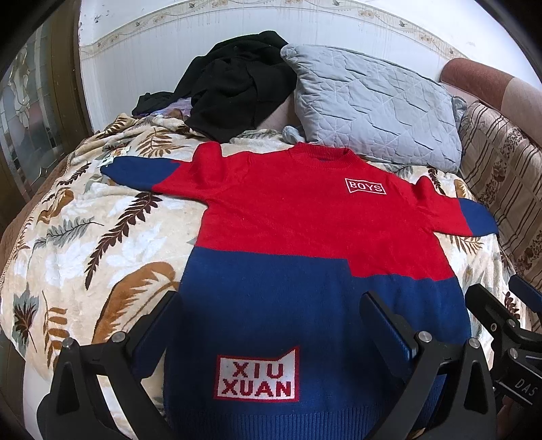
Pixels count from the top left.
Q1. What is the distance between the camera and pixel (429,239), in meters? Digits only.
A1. 0.300

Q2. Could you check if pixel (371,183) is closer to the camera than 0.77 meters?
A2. Yes.

